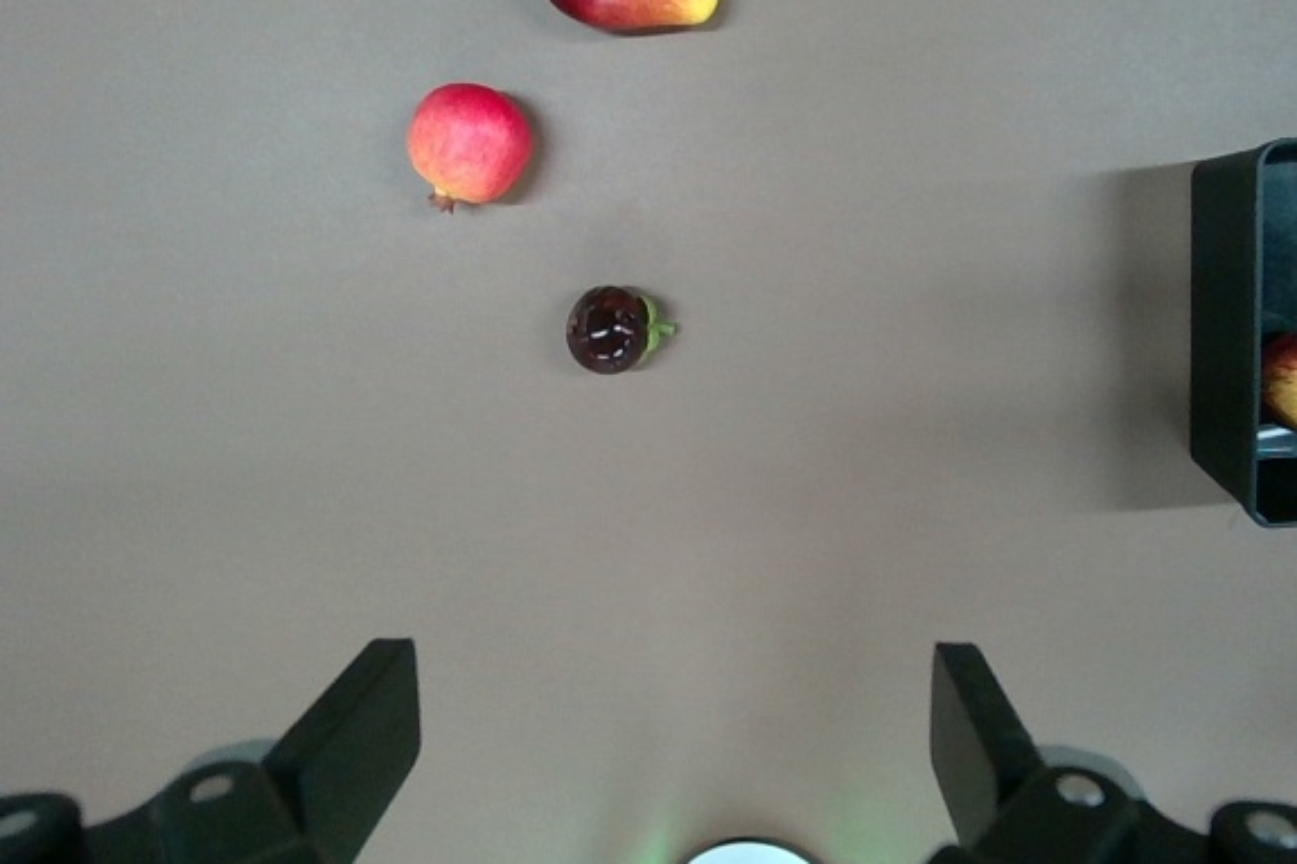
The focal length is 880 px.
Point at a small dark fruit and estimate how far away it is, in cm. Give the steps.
Location: (614, 325)
Endpoints: (577, 361), (647, 297)
Apparent size = √((647 − 577)² + (361 − 297)²) = 95 px
Actual size ≈ 6.6 cm
Depth = focal length × actual size / apparent size = 880 × 6.6 / 95 = 61.1 cm
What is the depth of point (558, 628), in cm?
69.8
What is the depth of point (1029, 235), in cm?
62.1
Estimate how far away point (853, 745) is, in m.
0.704
